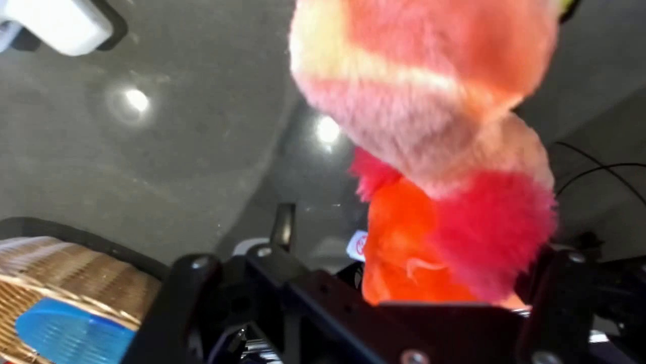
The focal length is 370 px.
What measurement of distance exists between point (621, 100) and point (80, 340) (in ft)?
1.363

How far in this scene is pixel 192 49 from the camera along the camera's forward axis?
0.185 metres

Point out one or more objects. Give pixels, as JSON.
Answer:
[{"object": "plush toy", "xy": [398, 227]}]

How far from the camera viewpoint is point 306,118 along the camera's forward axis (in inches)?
7.71

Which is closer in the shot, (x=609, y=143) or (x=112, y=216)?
(x=609, y=143)

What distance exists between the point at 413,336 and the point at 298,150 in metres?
0.147

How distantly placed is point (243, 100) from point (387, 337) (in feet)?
0.505

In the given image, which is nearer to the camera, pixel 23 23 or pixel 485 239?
pixel 485 239

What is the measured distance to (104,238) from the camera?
0.966 feet

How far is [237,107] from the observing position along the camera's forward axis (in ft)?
0.656

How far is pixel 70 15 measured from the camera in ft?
0.546

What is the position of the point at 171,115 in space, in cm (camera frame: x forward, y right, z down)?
(21.1, -8.7, -3.8)

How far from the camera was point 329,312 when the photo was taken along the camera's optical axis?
0.279 ft

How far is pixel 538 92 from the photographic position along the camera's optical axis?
16.7 cm

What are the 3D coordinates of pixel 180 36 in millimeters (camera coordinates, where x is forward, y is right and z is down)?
(182, -70, -71)

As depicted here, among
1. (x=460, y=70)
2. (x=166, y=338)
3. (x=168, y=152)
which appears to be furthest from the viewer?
(x=168, y=152)

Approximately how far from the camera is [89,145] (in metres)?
0.237
